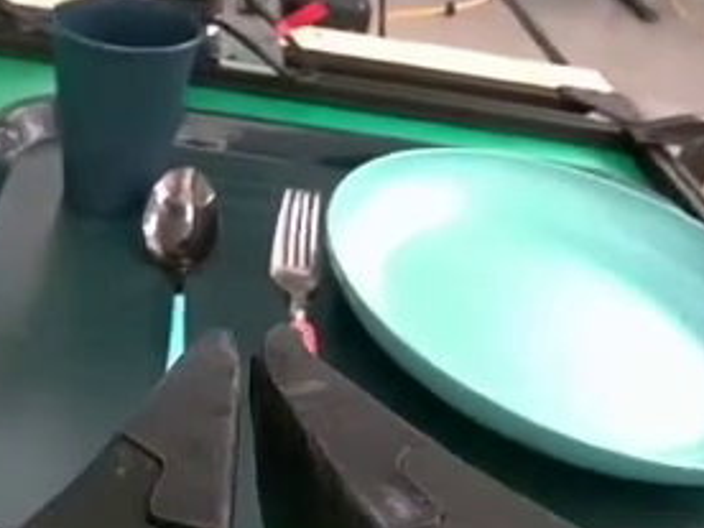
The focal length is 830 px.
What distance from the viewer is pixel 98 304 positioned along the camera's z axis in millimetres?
397

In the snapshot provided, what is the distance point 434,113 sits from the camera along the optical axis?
0.651 metres

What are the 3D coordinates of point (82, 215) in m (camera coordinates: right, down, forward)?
(-0.152, -0.027, 0.451)

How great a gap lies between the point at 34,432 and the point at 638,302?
331 mm

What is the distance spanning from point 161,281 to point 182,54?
0.120m

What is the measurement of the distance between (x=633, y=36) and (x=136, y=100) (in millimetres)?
3418

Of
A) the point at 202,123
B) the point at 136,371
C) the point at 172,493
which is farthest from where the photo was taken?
the point at 202,123

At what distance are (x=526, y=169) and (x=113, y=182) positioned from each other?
0.821ft

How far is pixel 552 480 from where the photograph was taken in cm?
37.0

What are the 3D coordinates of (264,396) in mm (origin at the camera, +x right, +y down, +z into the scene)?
(-10, 14, 91)

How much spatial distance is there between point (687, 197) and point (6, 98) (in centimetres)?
46.9

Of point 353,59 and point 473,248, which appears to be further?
point 353,59

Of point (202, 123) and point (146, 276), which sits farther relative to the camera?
point (202, 123)

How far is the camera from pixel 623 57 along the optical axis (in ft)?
10.864

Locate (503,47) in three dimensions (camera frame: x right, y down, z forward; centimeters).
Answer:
(53.0, -78.8, 314.1)

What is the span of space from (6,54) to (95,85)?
23.5 cm

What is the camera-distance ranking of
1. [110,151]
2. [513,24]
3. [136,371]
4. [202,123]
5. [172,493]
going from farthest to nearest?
[513,24] → [202,123] → [110,151] → [136,371] → [172,493]

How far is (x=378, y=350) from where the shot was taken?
0.411 meters

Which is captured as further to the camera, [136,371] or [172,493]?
[136,371]

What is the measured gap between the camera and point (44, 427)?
32.4 cm

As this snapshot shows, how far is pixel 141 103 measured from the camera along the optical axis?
0.424 m

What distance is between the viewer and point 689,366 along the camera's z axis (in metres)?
0.451

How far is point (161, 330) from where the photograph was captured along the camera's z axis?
39.4 centimetres
